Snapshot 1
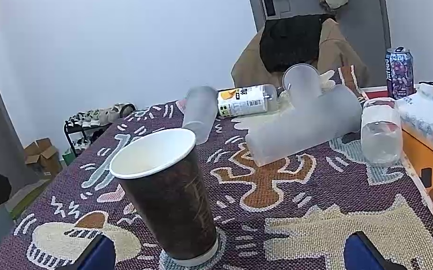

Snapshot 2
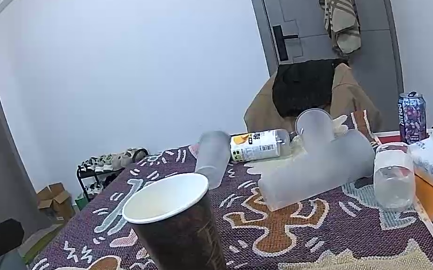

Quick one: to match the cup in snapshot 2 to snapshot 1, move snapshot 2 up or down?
Up
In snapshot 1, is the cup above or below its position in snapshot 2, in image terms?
Above
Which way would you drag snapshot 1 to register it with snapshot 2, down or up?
Down
